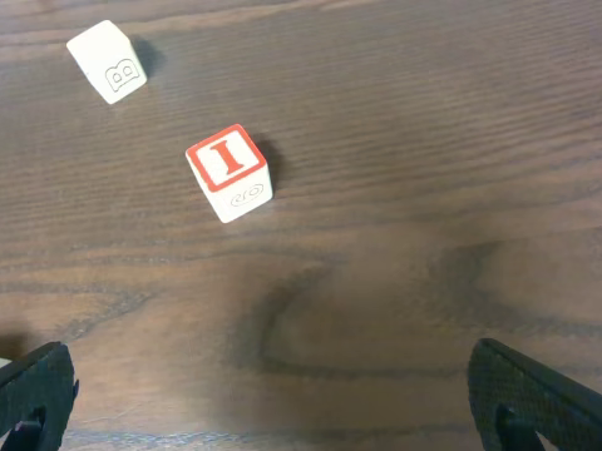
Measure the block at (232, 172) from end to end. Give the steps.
Physical span ≈ 4.0 cm
Edges: (213, 136), (252, 210)
Span in pixels = sqrt((252 - 213)^2 + (210 - 136)^2) = 84 px
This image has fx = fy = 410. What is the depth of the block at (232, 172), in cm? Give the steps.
Distance = focal length * physical span / span in pixels = 410 * 4.0 / 84 = 19.5 cm
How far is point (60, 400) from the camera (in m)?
0.09
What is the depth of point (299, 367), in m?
0.17
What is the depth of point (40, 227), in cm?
21.9
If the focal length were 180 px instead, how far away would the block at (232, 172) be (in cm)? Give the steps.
Distance = focal length * physical span / span in pixels = 180 * 4.0 / 84 = 8.6 cm
